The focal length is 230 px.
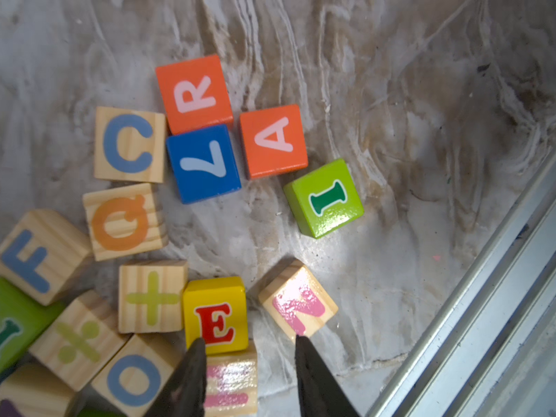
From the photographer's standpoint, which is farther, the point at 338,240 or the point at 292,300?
the point at 338,240

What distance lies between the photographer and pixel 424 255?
0.15 meters

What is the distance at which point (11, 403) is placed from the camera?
0.291 feet

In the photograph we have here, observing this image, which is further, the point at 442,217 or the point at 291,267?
the point at 442,217

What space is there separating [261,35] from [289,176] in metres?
0.07

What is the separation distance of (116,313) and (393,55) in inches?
7.93

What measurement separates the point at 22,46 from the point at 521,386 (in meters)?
0.34

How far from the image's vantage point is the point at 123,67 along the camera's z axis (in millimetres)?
112

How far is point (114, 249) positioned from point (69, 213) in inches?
1.35

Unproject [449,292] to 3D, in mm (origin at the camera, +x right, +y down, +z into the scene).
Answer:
(106, 49, 158)

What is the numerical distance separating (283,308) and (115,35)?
0.502ft

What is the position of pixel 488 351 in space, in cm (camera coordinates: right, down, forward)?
(13.6, 8.7, 16.5)

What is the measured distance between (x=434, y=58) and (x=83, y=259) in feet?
0.71

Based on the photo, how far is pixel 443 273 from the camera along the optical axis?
0.513ft

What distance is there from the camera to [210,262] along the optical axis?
4.85 inches

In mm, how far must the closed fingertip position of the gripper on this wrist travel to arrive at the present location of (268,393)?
59

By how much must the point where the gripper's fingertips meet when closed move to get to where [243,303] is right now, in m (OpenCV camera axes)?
(-0.007, -0.011, 0.016)

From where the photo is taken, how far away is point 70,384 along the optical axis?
95 mm

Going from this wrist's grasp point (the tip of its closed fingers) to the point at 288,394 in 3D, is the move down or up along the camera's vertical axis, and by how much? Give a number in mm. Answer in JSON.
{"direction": "down", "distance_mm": 47}

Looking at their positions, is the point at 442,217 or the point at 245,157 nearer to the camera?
the point at 245,157

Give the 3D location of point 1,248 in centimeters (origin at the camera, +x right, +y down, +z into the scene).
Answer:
(-11.9, 1.6, 8.8)

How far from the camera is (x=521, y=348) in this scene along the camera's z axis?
6.69 inches

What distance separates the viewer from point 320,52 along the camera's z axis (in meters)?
0.14

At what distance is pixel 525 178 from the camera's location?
0.554 feet

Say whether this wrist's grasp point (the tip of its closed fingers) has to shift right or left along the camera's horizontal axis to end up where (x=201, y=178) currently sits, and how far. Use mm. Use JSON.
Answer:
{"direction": "left", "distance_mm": 26}
